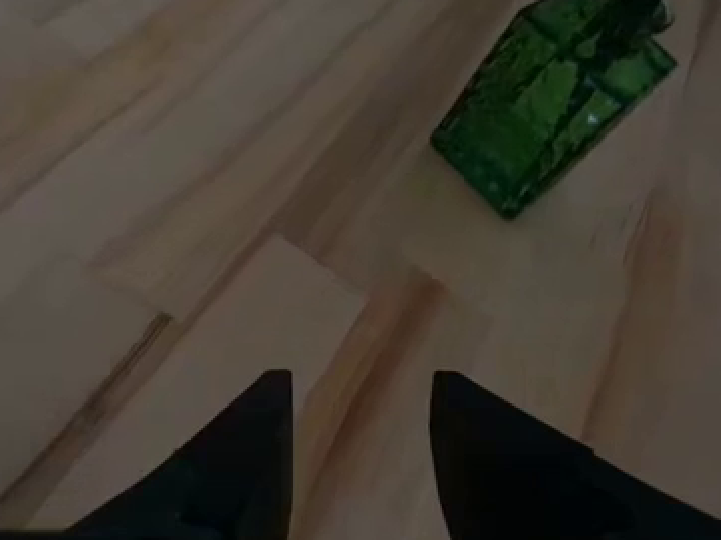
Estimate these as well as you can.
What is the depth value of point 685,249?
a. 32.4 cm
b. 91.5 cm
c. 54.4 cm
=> a. 32.4 cm
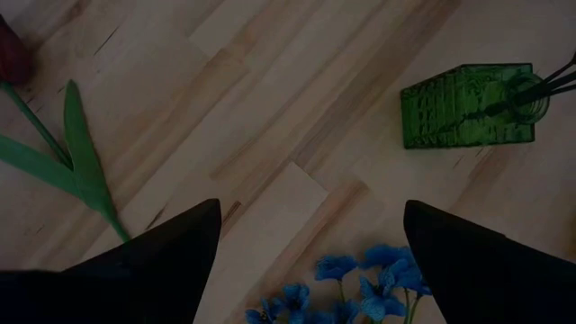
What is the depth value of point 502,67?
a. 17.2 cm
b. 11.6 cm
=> a. 17.2 cm
